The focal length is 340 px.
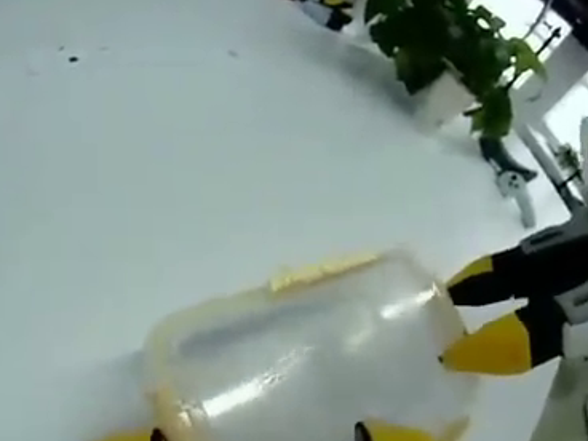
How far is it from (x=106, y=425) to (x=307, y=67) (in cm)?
50.7

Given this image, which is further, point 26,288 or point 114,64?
point 114,64

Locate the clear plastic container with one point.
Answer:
[301, 382]

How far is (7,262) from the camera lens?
147mm

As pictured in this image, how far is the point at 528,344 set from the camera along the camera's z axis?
0.407 feet

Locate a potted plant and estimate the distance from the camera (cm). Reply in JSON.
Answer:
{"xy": [444, 39], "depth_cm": 45.3}

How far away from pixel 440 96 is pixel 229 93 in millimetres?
380

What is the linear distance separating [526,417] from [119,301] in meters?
0.45

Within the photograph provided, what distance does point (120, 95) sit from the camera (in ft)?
0.89

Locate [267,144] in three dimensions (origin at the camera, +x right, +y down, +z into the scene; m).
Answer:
(-0.024, -0.073, 0.319)

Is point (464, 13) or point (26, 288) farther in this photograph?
point (464, 13)

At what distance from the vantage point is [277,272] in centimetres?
23.8

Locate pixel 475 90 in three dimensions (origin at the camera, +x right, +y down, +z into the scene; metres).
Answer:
(0.326, -0.243, 0.516)

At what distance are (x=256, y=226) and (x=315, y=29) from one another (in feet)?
1.97

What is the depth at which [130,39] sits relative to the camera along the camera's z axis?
1.111 feet

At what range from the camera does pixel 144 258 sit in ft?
0.64

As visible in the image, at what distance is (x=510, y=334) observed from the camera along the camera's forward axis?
0.13m

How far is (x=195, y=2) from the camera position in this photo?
49.7 cm

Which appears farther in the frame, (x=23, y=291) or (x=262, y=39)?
(x=262, y=39)
